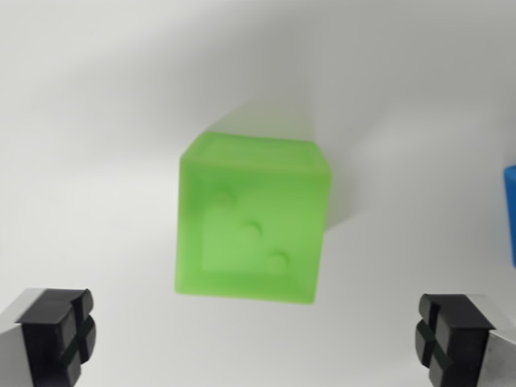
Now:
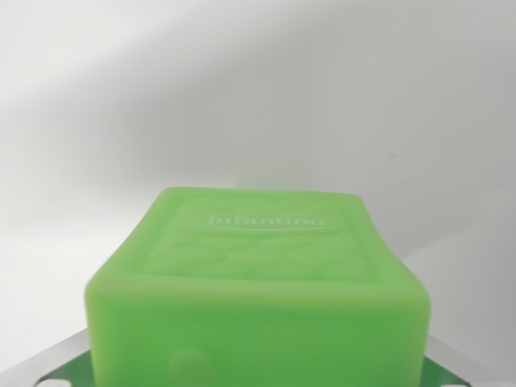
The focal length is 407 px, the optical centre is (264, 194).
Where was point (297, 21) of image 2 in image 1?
[284, 27]
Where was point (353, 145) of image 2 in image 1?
[322, 120]
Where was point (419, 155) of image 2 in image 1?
[370, 129]
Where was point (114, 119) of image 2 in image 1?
[146, 93]
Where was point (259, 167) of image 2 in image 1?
[252, 134]
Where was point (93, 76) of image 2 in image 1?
[133, 61]
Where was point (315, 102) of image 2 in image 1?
[295, 87]
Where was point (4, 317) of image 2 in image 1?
[52, 244]
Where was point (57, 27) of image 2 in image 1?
[109, 24]
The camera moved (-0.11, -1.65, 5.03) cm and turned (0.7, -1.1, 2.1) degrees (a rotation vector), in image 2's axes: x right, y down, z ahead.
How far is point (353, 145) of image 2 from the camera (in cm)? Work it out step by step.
Match in image 1: (322, 120)
Lens distortion: small
Corrected for the turn = (322, 120) rotated by (-0.7, 1.1, -2.1) degrees = (327, 123)
Disparity in x = 327 - 353 = -26 px
Pixels from centre = 327 - 264 = 63 px
Depth = (focal length × move right - pixels from centre × move ahead) / disparity = (407 × (-0.11) - 63 × 5.03) / (-26) = (-44.77 - 316.89) / (-26) = -361.66 / (-26) = 13.9 cm
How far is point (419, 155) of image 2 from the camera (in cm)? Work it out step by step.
Match in image 1: (370, 129)
Lens distortion: small
Corrected for the turn = (370, 129) rotated by (-0.7, 1.1, -2.1) degrees = (376, 130)
Disparity in x = 376 - 419 = -43 px
Pixels from centre = 376 - 264 = 112 px
Depth = (focal length × move right - pixels from centre × move ahead) / disparity = (407 × (-0.11) - 112 × 5.03) / (-43) = (-44.77 - 563.36) / (-43) = -608.13 / (-43) = 14.1 cm
